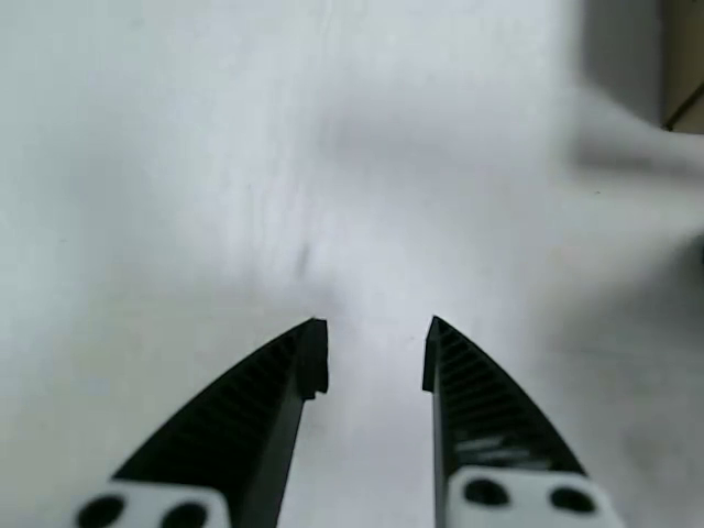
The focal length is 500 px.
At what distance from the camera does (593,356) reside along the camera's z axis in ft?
0.532

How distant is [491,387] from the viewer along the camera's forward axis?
0.341 feet

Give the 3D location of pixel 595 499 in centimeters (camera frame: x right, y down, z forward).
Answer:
(3.6, 3.4, 7.3)

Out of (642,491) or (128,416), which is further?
(128,416)

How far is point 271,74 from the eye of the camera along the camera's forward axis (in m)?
0.206

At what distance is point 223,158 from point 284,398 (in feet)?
0.399

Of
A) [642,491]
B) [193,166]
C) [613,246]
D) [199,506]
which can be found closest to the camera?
[199,506]

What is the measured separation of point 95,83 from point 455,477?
0.708ft

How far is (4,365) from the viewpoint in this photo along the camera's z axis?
181 mm

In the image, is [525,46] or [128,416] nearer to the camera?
[128,416]

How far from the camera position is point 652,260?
0.554ft

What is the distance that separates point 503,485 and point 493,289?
102mm

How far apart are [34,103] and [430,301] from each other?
7.38 inches

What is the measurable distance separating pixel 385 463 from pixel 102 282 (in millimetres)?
122

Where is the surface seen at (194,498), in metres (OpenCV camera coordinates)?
(-0.023, 0.034, 0.073)

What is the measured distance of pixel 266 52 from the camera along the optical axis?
0.209 metres

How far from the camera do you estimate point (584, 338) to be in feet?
0.538

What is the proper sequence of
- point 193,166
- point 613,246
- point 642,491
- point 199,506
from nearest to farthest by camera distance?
point 199,506, point 642,491, point 613,246, point 193,166

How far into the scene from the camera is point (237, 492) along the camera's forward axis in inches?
3.07

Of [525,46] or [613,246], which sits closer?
[613,246]

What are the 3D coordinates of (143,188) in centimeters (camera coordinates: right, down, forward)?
(-8.2, -3.0, 19.6)

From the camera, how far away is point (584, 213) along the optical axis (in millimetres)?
176

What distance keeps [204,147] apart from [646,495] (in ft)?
0.637
